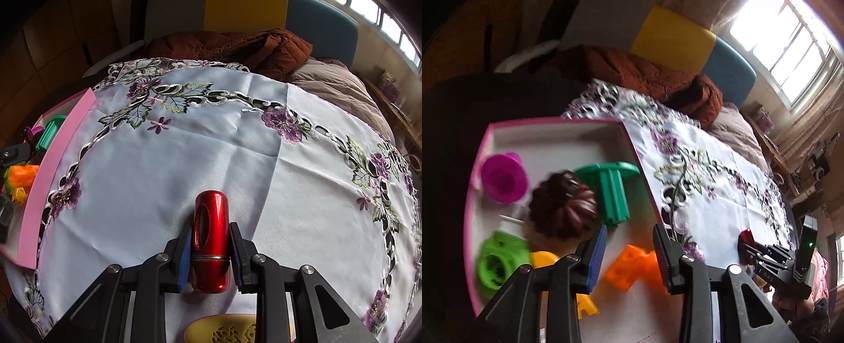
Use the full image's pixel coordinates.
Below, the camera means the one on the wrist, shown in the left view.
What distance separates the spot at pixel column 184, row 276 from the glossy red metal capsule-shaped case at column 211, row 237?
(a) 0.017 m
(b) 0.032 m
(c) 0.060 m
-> b
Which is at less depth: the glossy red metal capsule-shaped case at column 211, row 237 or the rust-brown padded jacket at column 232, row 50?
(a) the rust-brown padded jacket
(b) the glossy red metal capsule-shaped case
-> b
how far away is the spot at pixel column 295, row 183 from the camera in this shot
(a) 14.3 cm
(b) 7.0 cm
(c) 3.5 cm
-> a
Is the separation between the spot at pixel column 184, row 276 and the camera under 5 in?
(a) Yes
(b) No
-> a
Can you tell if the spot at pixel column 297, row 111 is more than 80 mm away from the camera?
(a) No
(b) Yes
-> b
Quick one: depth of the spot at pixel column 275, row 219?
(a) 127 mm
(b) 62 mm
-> a
